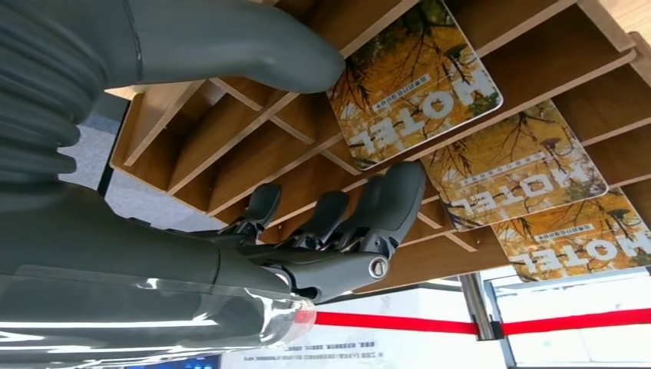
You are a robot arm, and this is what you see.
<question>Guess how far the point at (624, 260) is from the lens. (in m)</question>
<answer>Roughly 0.113 m.</answer>
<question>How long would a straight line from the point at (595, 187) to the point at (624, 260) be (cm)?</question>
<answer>About 4.2 cm apart.</answer>
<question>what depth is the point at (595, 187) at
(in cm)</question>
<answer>Close to 9.2 cm.</answer>
